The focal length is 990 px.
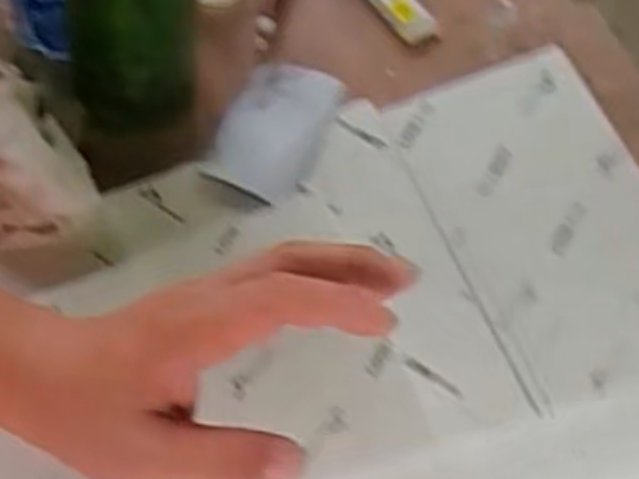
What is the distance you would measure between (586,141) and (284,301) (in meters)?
0.410

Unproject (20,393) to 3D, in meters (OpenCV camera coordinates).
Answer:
(-0.125, 0.065, 0.407)

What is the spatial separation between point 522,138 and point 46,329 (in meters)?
0.434

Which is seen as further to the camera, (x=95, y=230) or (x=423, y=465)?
(x=95, y=230)

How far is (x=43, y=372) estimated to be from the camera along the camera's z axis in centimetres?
40.6

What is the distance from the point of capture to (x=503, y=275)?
70.2 centimetres

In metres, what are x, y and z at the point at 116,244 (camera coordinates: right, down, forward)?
(-0.141, 0.004, 0.683)

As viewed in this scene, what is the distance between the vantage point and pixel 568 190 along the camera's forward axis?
2.393ft

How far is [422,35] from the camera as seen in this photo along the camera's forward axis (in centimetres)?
78.7

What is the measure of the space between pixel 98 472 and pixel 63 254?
0.986 ft

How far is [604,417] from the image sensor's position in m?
0.551

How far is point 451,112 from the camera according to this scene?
0.749 metres

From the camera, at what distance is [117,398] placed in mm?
395

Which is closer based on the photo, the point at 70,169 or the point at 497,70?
the point at 70,169

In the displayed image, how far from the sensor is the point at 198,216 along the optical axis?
0.698 m

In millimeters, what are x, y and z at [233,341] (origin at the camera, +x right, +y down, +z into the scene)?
(-35, 41, 399)

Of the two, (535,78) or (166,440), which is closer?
(166,440)

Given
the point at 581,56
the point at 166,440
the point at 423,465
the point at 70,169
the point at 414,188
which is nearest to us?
the point at 166,440

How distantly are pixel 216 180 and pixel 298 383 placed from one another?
0.162m

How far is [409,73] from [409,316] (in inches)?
8.10

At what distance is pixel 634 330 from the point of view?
68.6cm

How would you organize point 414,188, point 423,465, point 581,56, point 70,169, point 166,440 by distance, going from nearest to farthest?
point 166,440, point 423,465, point 70,169, point 414,188, point 581,56

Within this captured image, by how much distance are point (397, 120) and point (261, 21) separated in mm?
138
